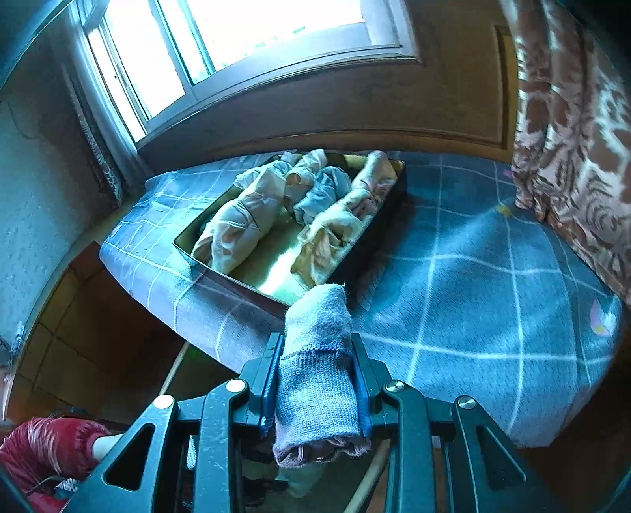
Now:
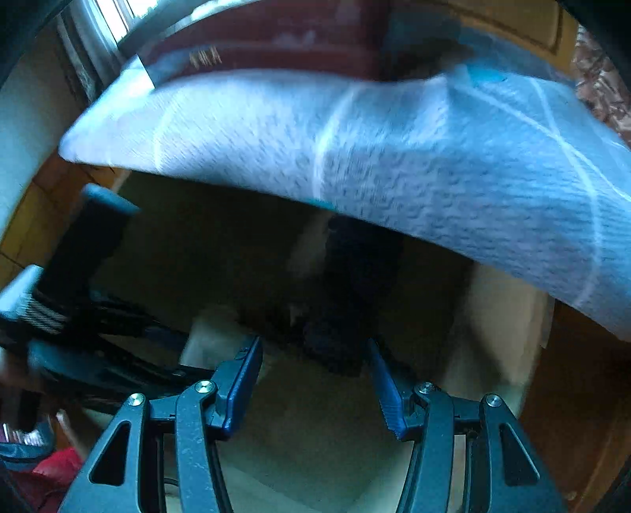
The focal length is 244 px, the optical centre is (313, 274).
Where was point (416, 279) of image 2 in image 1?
hidden
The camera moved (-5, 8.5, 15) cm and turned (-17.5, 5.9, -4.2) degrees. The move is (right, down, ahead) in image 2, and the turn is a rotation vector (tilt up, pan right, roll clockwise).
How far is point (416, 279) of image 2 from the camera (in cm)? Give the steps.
Match in image 1: hidden, so can't triangulate
Depth ≈ 20.6 cm
